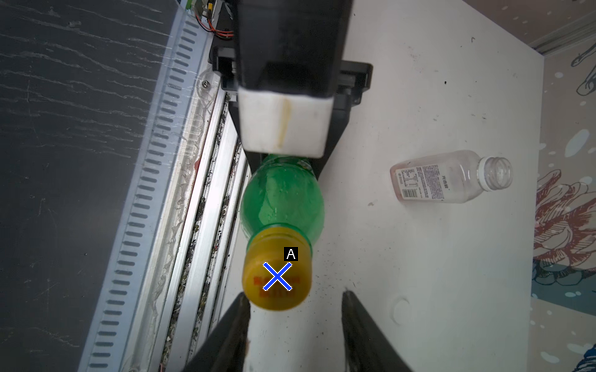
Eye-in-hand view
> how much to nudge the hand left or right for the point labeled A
left by 8 millimeters
